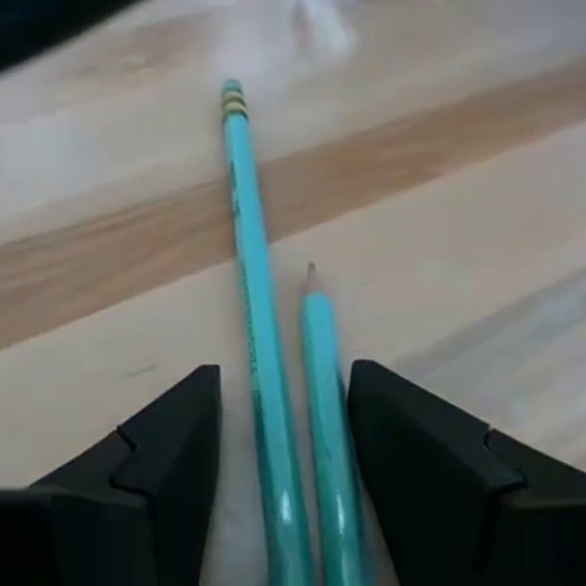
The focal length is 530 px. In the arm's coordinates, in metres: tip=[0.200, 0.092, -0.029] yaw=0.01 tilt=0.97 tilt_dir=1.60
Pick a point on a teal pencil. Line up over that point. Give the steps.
Teal pencil: pixel (258, 310)
Where the gripper would land: (289, 390)
Error right in the image: about -0.006 m
Error up in the image: about 0.014 m
Image right, in the arm's axes = (cos(yaw), sin(yaw)) = (cos(0.01), sin(0.01)) = (1.000, 0.010)
Image up, in the arm's axes = (-sin(yaw), cos(yaw)) = (-0.010, 1.000)
Move = error right * image right + error up * image up = -0.006 * (1.000, 0.010) + 0.014 * (-0.010, 1.000) = (-0.006, 0.014) m
Goal = tip + move = (0.200, 0.092) + (-0.006, 0.014) = (0.194, 0.106) m
Length of the move = sqrt((-0.006)^2 + 0.014^2) = 0.015 m
Lined up before moving (within 0.02 m)? 0.015 < 0.02, so yes
